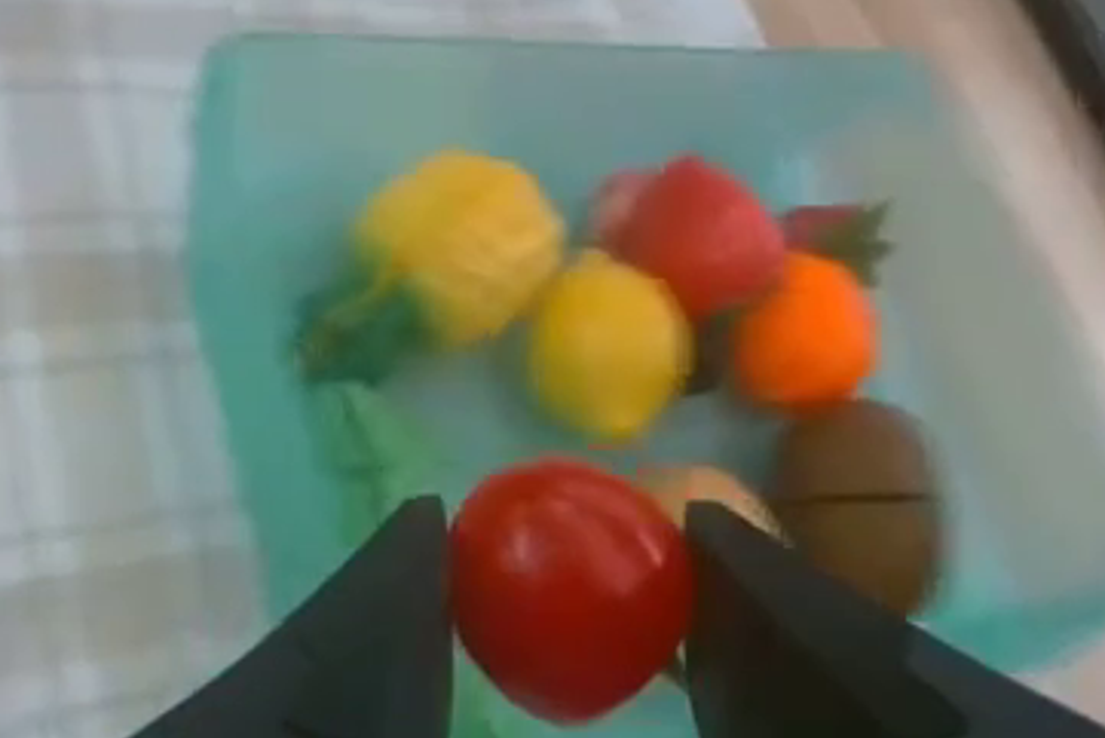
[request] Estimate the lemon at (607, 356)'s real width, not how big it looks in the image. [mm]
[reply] 44 mm
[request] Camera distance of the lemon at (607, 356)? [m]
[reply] 0.262 m
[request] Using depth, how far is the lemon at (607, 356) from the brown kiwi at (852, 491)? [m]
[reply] 0.078 m
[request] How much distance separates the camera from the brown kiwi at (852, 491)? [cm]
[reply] 27.0 cm
